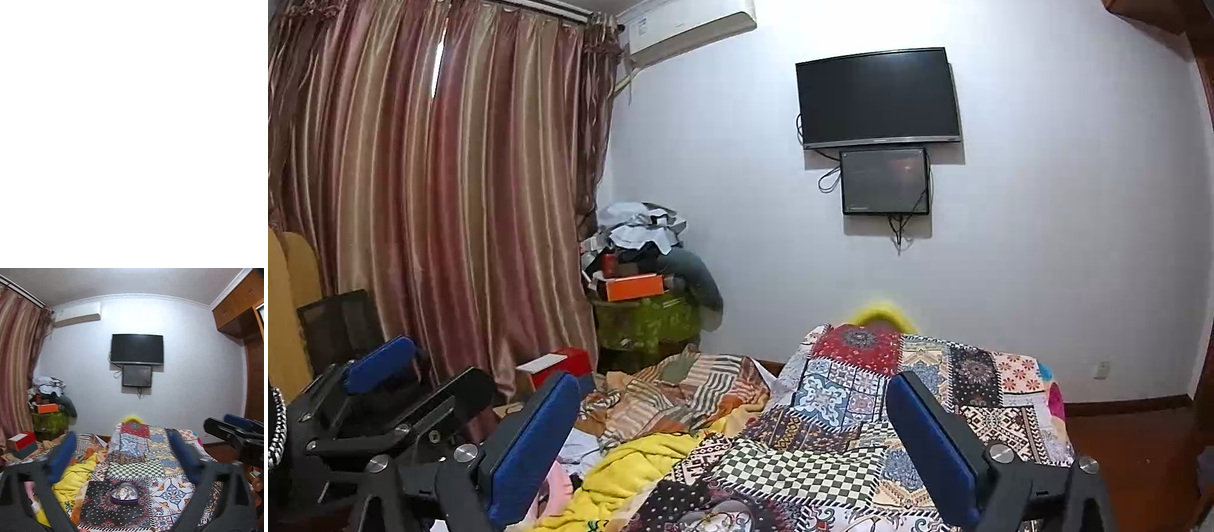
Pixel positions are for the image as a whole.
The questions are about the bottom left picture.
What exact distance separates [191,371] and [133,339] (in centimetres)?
95.3

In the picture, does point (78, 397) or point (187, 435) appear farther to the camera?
point (78, 397)

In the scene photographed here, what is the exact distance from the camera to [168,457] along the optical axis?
0.665 m

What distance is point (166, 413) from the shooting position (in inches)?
69.47

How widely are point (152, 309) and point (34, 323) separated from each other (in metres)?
1.976

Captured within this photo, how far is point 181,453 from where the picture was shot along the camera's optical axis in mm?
94

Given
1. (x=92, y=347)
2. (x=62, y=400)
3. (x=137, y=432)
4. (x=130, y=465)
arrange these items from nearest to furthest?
(x=130, y=465) < (x=137, y=432) < (x=62, y=400) < (x=92, y=347)

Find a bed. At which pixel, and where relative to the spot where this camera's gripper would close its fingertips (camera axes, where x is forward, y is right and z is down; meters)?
(143,450), offset (0.693, 0.096, 0.323)

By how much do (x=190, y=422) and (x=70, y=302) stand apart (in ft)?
9.473

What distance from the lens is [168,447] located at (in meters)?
0.856

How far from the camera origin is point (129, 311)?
1594mm

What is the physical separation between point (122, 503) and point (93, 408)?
1582mm

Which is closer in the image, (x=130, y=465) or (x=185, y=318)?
(x=130, y=465)

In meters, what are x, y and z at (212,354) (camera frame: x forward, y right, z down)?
(1.628, 1.313, -0.722)

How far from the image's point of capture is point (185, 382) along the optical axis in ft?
5.568

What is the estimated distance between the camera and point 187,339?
162.1 centimetres

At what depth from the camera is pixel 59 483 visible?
416 mm

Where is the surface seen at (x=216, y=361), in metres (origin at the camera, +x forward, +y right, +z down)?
(1.636, 1.385, -0.618)

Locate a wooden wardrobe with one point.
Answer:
[245,309]
